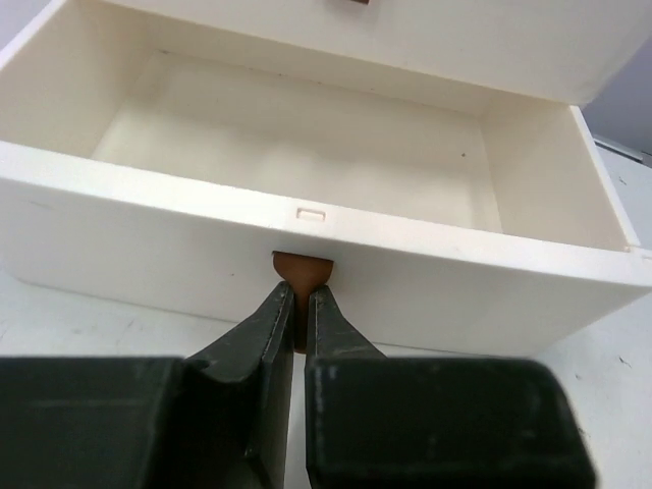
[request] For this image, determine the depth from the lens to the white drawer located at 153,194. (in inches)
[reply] 4.6 inches
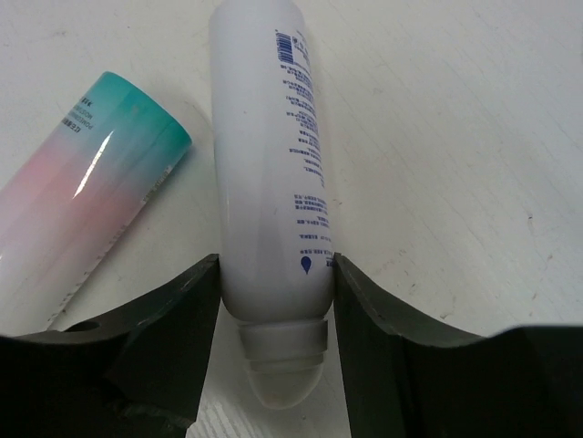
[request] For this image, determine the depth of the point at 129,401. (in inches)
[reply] 2.8 inches
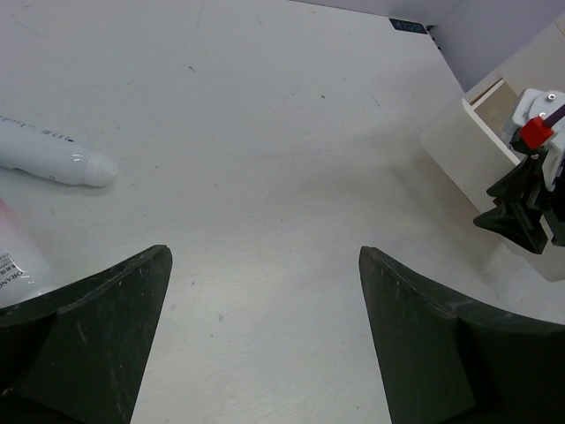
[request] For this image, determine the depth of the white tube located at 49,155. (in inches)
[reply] 12.4 inches
